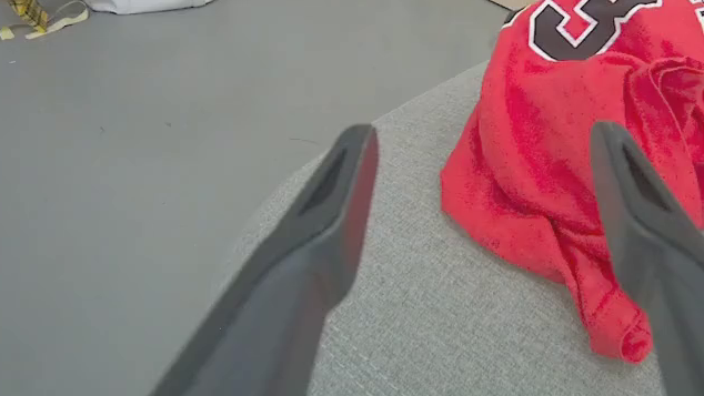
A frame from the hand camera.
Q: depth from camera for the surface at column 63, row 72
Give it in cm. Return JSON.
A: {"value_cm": 112.1}
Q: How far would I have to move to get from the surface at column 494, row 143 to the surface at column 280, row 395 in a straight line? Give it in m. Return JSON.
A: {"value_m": 0.223}
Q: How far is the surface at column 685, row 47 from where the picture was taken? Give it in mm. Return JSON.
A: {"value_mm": 250}
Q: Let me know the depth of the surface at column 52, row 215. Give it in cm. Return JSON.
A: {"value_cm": 86.1}
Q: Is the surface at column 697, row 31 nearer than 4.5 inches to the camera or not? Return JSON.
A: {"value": false}
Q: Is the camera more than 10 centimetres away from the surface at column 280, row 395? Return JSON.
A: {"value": false}
